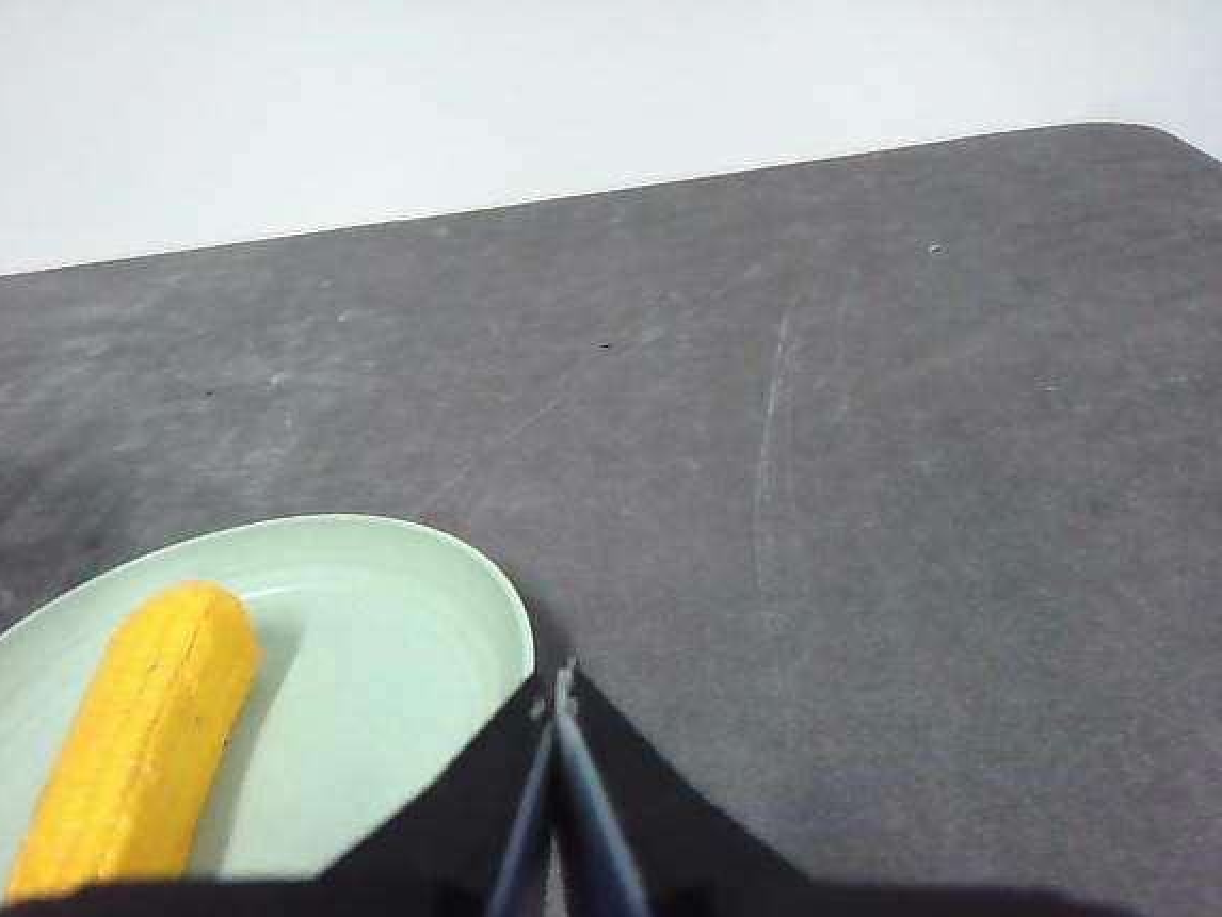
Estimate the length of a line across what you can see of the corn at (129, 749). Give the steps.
Physical size ≈ 4.0 cm
Opposite edges: (71, 727), (210, 781)
Size in the image = √((210 − 71)² + (781 − 727)²) = 149 px
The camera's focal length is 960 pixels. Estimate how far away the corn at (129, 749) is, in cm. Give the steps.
Distance = focal length × physical size / size in the image = 960 × 4.0 / 149 = 25.8 cm
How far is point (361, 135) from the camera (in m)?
0.74
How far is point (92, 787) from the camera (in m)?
0.25
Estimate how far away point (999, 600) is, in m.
0.30
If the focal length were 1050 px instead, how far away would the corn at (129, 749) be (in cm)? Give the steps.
Distance = focal length × physical size / size in the image = 1050 × 4.0 / 149 = 28.2 cm
